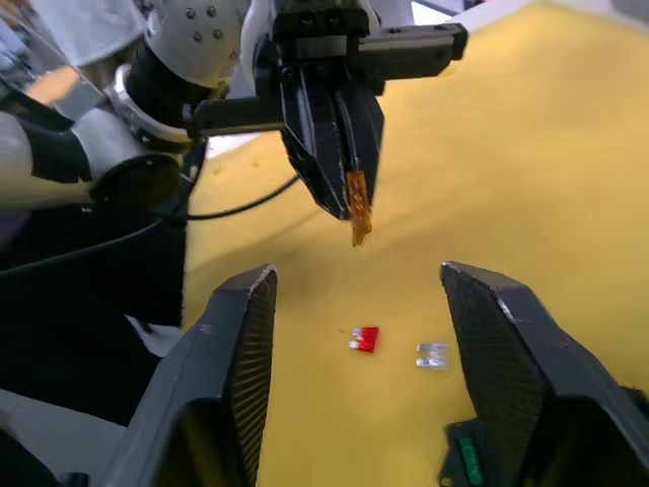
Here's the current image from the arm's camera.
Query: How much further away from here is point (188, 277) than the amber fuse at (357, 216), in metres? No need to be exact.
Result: 0.27 metres
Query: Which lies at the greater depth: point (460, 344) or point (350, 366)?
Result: Point (350, 366)
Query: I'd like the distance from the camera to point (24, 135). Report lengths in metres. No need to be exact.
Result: 0.24 metres
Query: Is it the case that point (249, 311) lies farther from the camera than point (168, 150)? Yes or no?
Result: No
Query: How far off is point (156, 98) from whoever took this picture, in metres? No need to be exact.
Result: 0.26 metres
